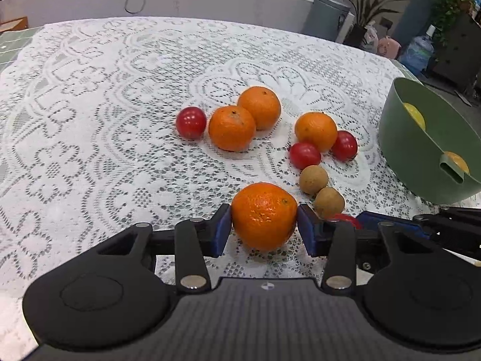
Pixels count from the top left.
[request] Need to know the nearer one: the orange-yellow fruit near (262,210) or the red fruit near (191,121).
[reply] the orange-yellow fruit
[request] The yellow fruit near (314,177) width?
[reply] approximately 1.1 inches
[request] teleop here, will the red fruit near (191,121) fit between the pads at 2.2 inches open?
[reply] yes
